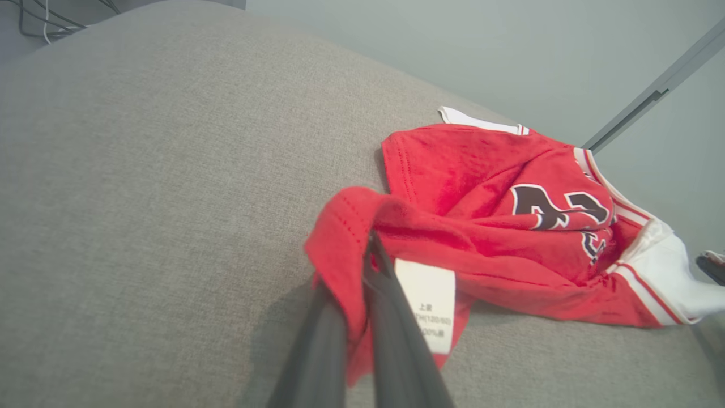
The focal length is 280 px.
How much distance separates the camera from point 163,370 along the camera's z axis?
0.112m

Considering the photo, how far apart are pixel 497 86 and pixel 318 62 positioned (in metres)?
0.523

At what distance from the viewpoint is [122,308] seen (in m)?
0.118

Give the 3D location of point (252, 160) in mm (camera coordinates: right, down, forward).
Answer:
(-69, -26, 183)

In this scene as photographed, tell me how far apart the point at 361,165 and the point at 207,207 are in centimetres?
10.8

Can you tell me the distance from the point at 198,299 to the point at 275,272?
36mm

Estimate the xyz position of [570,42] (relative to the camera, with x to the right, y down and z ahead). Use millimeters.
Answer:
(449, -333, 569)

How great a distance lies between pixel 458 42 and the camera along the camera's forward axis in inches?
23.33

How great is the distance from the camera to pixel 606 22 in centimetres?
53.4

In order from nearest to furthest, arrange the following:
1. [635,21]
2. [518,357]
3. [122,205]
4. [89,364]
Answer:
[89,364] < [122,205] < [518,357] < [635,21]

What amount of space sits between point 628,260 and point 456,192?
148mm

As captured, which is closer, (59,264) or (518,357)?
(59,264)

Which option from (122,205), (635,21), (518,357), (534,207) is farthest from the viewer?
(635,21)

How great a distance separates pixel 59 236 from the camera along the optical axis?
0.410 feet

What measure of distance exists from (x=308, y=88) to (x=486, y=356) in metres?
0.249

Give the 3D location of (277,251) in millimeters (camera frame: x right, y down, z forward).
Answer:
(-44, 28, 153)

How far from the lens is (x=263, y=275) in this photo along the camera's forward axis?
5.67 inches

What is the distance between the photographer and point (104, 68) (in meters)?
0.199

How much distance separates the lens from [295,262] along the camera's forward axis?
0.153m

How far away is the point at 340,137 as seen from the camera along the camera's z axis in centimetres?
22.6

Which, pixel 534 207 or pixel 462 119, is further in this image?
pixel 462 119

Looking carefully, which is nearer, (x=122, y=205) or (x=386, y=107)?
(x=122, y=205)

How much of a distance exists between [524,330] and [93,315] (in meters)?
0.231
